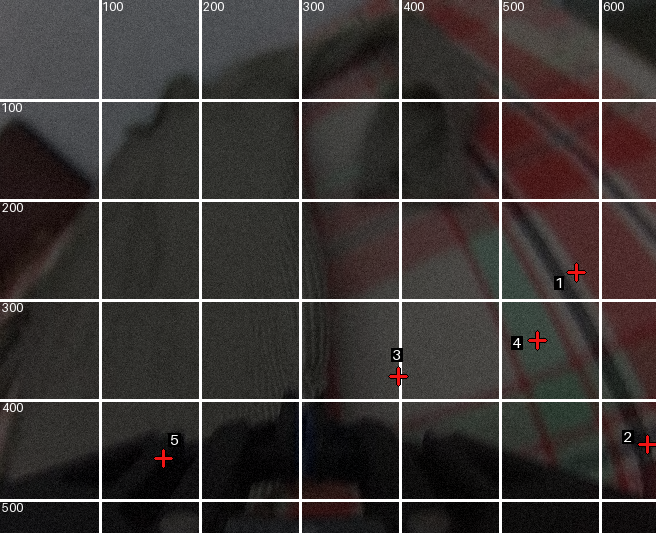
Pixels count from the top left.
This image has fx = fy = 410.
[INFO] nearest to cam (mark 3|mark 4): mark 4
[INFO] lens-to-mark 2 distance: 10.0 cm
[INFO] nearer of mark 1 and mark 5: mark 5
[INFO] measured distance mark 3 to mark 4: 6.1 cm
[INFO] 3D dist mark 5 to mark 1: 16.1 cm
